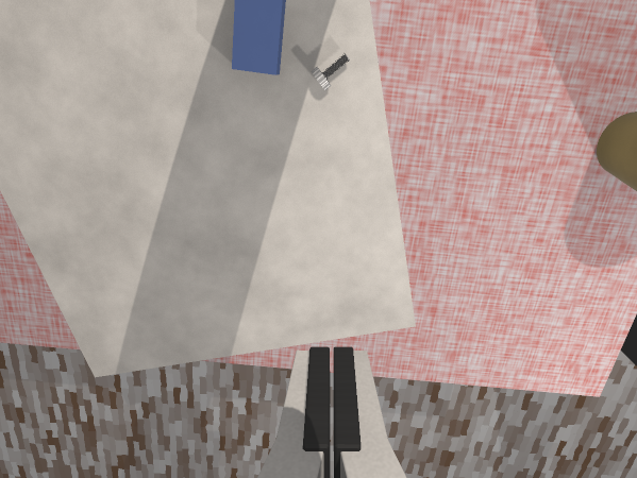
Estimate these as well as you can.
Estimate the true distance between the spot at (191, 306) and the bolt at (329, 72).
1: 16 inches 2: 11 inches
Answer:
2
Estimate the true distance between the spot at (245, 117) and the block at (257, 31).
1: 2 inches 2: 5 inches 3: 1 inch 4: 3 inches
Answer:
4
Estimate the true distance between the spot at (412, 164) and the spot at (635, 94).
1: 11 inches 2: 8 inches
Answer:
2
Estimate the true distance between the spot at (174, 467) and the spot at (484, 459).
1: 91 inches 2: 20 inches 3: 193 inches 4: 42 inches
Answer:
4
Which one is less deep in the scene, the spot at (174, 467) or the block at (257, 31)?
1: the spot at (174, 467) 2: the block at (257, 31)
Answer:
2
